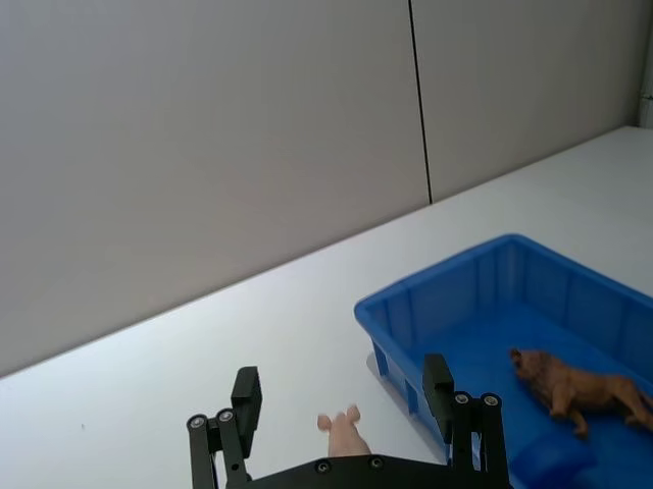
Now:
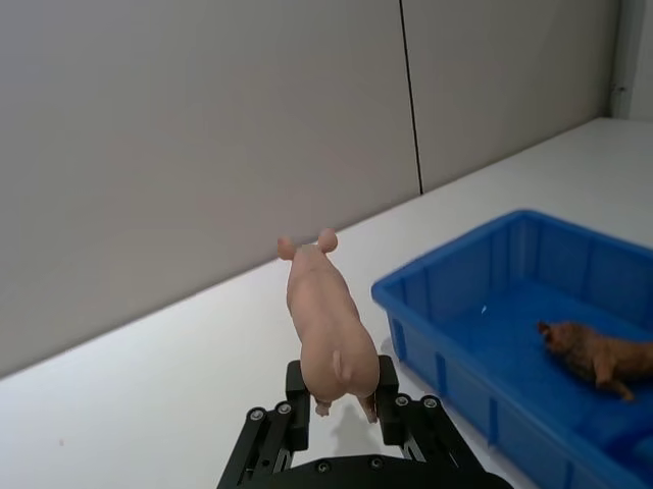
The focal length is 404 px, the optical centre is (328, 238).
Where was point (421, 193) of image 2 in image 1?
[431, 202]
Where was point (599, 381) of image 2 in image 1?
[554, 412]
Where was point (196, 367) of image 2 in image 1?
[201, 365]
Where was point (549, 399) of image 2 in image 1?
[510, 423]
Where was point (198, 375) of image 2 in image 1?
[202, 373]
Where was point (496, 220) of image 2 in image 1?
[483, 244]
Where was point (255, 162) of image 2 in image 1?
[265, 174]
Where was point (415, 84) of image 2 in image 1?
[426, 97]
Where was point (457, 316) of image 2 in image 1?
[441, 334]
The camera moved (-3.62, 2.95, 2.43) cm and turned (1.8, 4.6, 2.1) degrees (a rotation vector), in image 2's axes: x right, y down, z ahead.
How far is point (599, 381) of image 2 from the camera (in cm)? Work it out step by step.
In image 1: (554, 412)
Lens distortion: small
Without the rotation = (554, 412) rotated by (-1.8, -4.6, -2.1) degrees = (522, 412)
Disparity in x = 522 − 599 = -77 px
Pixels from centre = 522 − 328 = 194 px
Depth = (focal length × move right − pixels from centre × move ahead) / disparity = (404 × (-3.62) − 194 × 2.43) / (-77) = (-1462.48 − 471.42) / (-77) = -1933.9 / (-77) = 25.1 cm
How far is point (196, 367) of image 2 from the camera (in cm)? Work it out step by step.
In image 1: (201, 365)
Lens distortion: small
Without the rotation = (201, 365) rotated by (-1.8, -4.6, -2.1) degrees = (168, 388)
Disparity in x = 168 − 196 = -28 px
Pixels from centre = 168 − 328 = -160 px
Depth = (focal length × move right − pixels from centre × move ahead) / disparity = (404 × (-3.62) − (-160) × 2.43) / (-28) = (-1462.48 − (-388.8)) / (-28) = -1073.68 / (-28) = 38.3 cm
